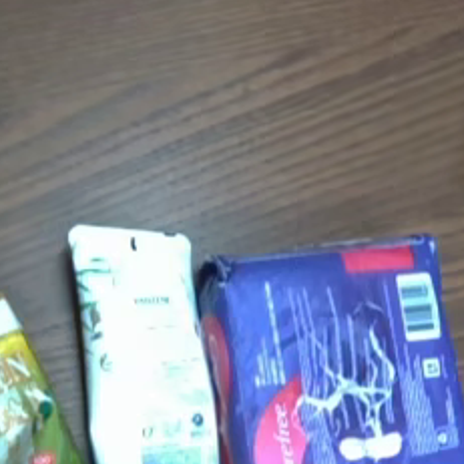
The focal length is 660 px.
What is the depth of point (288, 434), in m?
0.302
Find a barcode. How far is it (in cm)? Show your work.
Location: (420, 310)
Edges: (413, 274), (424, 340)
Size in pixels = √((424 − 413)² + (340 − 274)²) = 67 px
Real size ≈ 3.2 cm
Depth = focal length × real size / size in pixels = 660 × 3.2 / 67 = 31.5 cm
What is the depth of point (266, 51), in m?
0.391
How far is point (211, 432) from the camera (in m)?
0.315
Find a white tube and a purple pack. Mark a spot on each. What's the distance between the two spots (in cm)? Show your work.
White tube: pixel (151, 420), depth ≈ 31.7 cm
Purple pack: pixel (348, 442), depth ≈ 30.3 cm
Difference in the image plane ≈ 9.2 cm
Depth difference = 31.7 − 30.3 = 1.4 cm
Total distance = √(difference in the image plane² + depth difference²) = √(9.2² + 1.4²) = 9.3 cm
